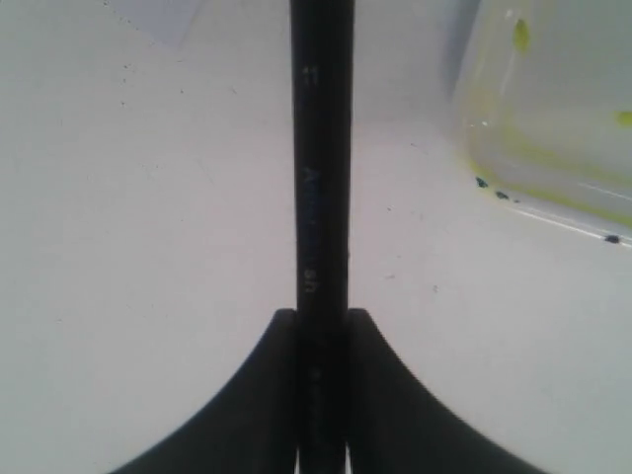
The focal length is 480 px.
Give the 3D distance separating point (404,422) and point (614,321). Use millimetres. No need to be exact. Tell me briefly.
Straight line: 161 mm.
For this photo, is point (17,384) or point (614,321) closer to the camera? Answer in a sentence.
Point (614,321) is closest.
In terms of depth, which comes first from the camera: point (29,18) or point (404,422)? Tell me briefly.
Should be point (404,422).
